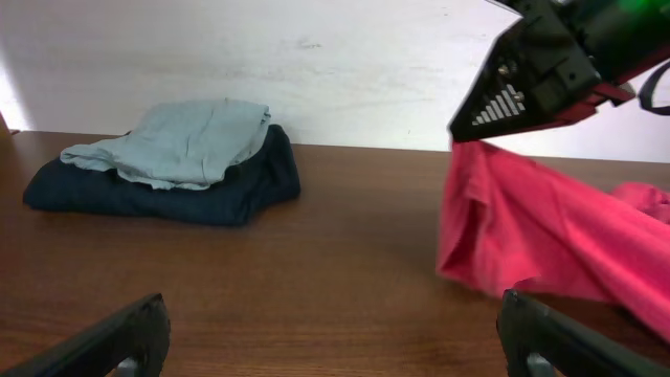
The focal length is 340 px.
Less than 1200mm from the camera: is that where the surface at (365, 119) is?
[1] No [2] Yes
[2] Yes
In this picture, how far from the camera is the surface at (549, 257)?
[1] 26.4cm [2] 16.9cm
[1] 26.4cm
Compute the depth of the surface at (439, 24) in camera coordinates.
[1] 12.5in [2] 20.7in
[2] 20.7in
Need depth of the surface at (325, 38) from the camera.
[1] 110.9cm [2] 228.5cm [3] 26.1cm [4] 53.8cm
[4] 53.8cm
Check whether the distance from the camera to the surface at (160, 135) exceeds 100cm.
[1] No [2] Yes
[1] No
